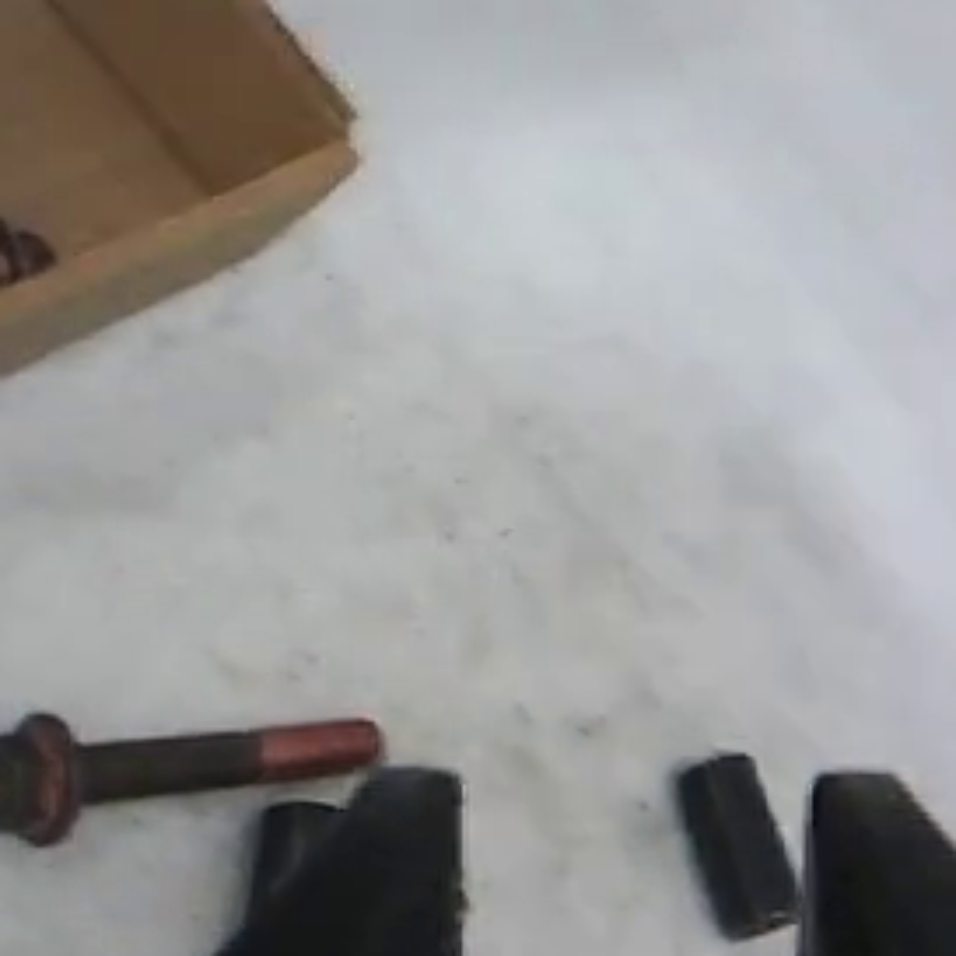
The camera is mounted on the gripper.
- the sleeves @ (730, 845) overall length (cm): 3.6
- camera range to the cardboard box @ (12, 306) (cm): 27.3
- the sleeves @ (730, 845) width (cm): 1.8
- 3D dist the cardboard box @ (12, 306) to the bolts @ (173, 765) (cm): 7.8
